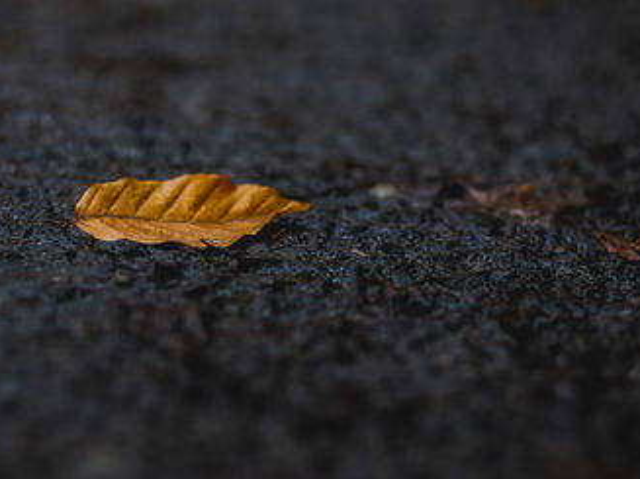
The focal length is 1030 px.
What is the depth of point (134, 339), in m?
0.256
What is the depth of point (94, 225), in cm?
30.5
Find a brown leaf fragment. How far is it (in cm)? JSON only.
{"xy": [181, 210], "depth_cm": 30.8}
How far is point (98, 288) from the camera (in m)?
0.274
